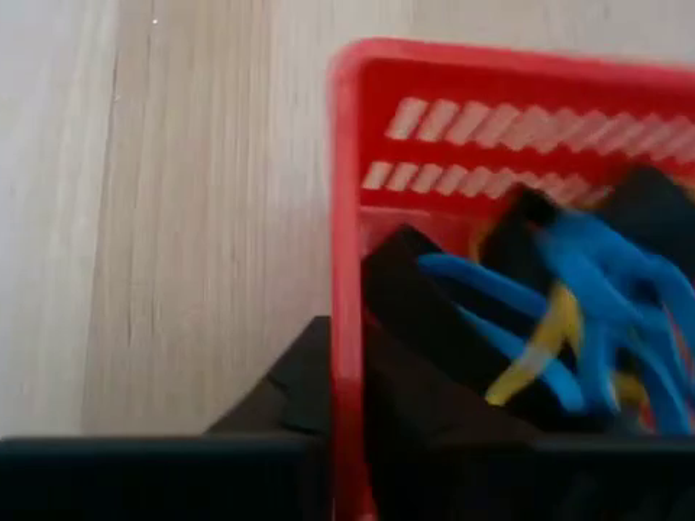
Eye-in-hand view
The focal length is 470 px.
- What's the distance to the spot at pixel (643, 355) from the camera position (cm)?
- Approximately 10.9 cm.
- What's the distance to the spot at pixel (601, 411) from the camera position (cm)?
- Approximately 10.2 cm.
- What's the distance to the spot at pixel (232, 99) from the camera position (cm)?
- Approximately 13.8 cm.
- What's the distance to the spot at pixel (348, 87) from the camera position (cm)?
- Approximately 8.7 cm.
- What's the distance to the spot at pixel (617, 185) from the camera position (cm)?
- Approximately 12.3 cm.
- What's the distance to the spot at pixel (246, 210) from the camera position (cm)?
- Approximately 13.3 cm.
